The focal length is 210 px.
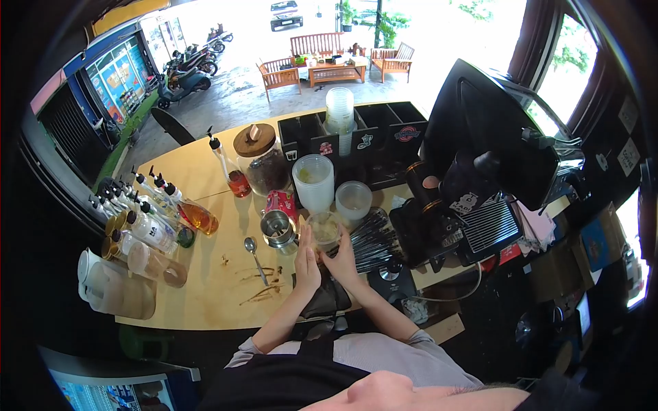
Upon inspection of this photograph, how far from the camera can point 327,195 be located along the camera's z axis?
1.693 ft

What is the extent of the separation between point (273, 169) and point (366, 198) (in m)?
0.31

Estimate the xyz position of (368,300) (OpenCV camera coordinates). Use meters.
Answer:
(0.077, 0.197, 0.434)

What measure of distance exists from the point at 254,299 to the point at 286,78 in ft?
11.62

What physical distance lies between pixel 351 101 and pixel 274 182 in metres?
0.34

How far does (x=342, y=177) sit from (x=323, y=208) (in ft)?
0.62

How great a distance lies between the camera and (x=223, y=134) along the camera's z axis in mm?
792

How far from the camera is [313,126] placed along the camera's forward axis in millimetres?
584

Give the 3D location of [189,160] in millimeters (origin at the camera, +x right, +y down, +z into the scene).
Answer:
(-698, -252, 824)

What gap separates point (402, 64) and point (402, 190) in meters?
4.03

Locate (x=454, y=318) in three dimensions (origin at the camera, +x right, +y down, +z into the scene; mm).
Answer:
(758, 668, 1039)

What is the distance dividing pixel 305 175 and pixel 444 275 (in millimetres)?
490

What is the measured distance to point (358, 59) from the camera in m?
2.91

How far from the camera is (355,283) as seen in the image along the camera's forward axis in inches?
18.01

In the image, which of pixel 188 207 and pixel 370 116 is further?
pixel 370 116

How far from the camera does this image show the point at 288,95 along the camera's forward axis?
3.29 metres

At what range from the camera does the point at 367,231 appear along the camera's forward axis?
59.6 cm

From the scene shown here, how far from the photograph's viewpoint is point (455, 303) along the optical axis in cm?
110.2

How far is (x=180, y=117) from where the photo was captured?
333.8cm

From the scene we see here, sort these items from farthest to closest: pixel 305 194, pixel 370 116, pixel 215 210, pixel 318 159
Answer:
pixel 215 210 → pixel 370 116 → pixel 305 194 → pixel 318 159

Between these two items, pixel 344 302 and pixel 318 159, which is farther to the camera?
pixel 344 302

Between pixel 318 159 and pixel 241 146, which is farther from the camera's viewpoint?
pixel 241 146

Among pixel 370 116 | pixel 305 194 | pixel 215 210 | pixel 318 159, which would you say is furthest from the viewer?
pixel 215 210
